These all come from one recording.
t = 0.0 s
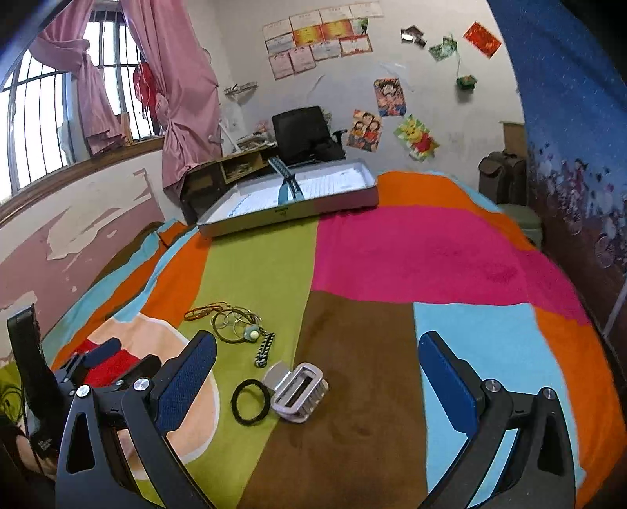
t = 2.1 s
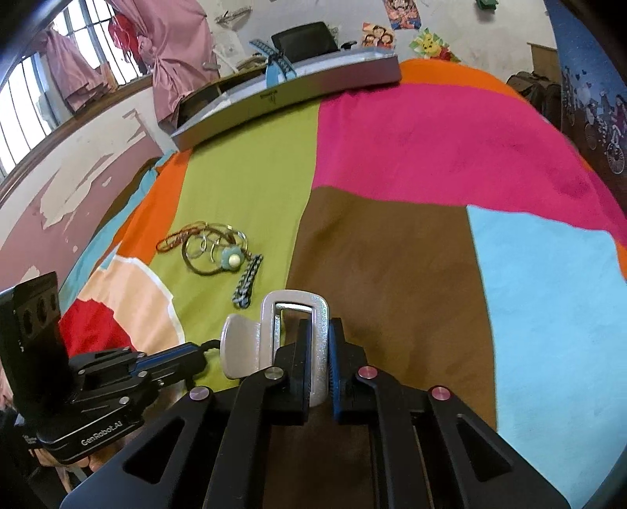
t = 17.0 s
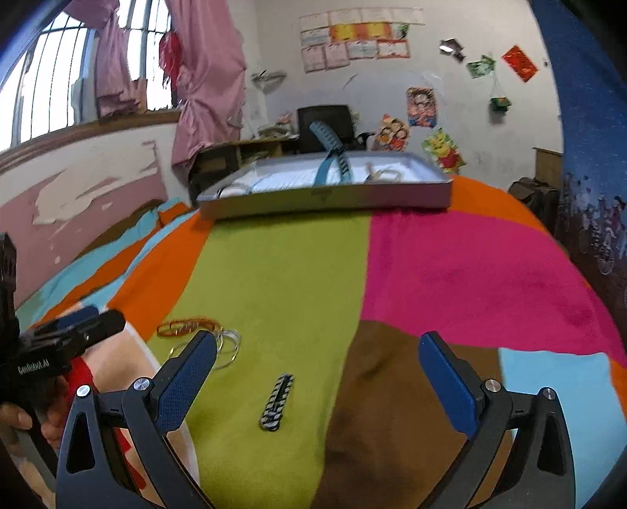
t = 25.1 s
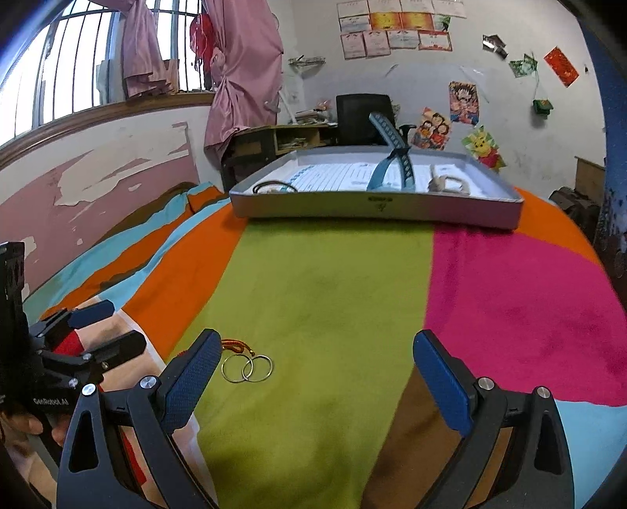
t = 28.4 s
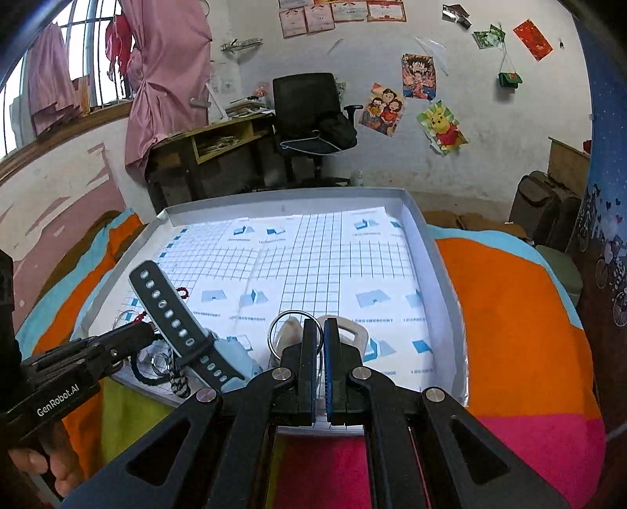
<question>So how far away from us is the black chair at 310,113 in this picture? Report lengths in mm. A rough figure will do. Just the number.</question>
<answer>1363</answer>
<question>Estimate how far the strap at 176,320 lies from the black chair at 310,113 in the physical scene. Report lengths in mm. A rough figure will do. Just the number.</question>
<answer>1628</answer>
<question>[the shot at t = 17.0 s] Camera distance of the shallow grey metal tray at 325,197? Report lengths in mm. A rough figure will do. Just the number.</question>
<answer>270</answer>
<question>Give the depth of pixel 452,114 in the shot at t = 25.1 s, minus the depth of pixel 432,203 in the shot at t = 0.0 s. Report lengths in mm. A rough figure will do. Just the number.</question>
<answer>1051</answer>
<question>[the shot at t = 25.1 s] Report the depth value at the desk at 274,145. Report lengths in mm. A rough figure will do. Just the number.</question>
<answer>1024</answer>
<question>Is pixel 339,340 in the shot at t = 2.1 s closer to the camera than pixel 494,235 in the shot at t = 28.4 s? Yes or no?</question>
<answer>Yes.</answer>
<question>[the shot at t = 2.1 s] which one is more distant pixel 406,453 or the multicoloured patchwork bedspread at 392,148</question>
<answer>multicoloured patchwork bedspread at 392,148</answer>
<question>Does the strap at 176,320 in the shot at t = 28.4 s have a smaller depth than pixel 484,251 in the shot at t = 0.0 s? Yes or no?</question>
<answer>Yes.</answer>
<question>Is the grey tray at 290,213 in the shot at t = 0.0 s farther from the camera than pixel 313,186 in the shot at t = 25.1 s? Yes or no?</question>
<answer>Yes.</answer>
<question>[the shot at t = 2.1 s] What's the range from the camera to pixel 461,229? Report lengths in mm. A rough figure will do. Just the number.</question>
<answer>138</answer>
